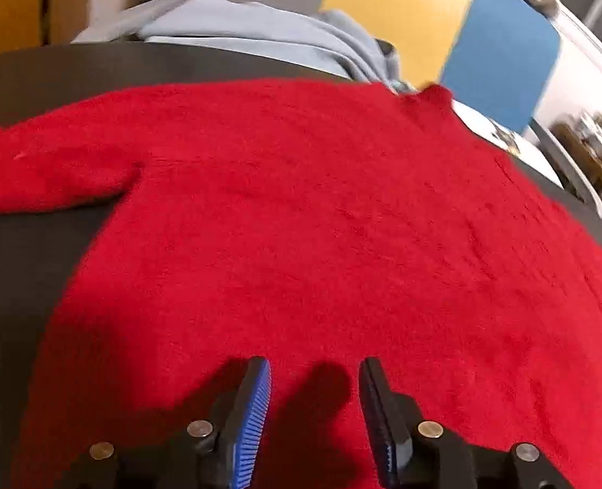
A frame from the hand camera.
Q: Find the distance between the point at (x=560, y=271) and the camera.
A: 0.242 m
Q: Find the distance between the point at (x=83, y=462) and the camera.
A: 0.054 m
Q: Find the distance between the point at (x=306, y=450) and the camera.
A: 0.112 m
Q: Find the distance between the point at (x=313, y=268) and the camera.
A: 0.166 m
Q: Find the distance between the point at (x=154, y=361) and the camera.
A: 0.119 m
